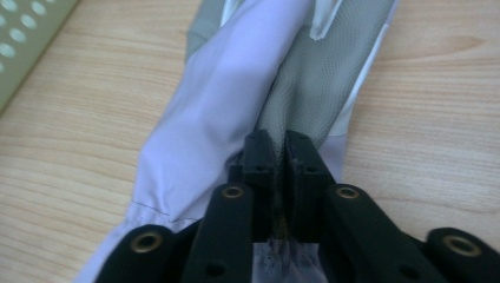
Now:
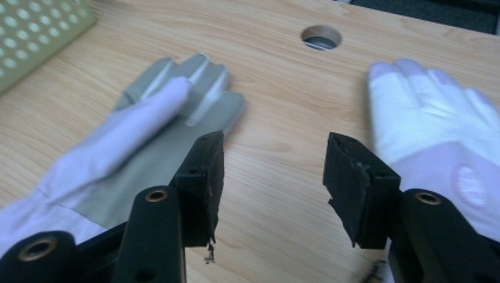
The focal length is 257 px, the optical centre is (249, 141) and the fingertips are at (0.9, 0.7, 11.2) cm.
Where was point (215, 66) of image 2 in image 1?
out of view
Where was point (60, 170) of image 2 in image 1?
[158, 163]
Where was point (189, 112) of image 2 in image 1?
[311, 16]
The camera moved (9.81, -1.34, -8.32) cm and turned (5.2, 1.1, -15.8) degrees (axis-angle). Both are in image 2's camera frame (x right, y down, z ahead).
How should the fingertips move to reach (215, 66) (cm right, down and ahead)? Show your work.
Match in image 1: out of view, so can't triangulate
Depth by eye ≈ 26.6 cm
Right of the camera = (x - centre x) · depth / focal length = (215 - 249) · 26.6 / 257 = -3.5 cm
Down from the camera = (y - centre y) · depth / focal length = (66 - 141) · 26.6 / 257 = -7.8 cm
From the fingertips = (right, down, depth) - fingertips = (-3.5, -7.8, 26.6) - (0.9, 0.7, 11.2) = (-4.4, -8.5, 15.4) cm
Would closing now pinch that exact spot? no
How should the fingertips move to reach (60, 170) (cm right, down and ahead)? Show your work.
Match in image 1: (158, 163)
Lens distortion: small
Corrected for the turn = (158, 163) rotated by (-5.2, -1.1, 15.8) degrees = (146, 160)
Shift in x = 146 - 60 = 86 px
Pixels from centre = 146 - 249 = -103 px
Depth = (focal length · move right - pixels from centre · move ahead) / shift = (257 · 9.81 - (-103) · (-8.32)) / 86 = (2521.17 - 856.96) / 86 = 1664.21 / 86 = 19.4 cm
Right of the camera = (x - centre x) · depth / focal length = (60 - 249) · 19.4 / 257 = -14.3 cm
Down from the camera = (y - centre y) · depth / focal length = (170 - 141) · 19.4 / 257 = 2.2 cm
From the fingertips = (right, down, depth) - fingertips = (-14.3, 2.2, 19.4) - (0.9, 0.7, 11.2) = (-15.2, 1.5, 8.2) cm
Would closing now pinch that exact spot? no
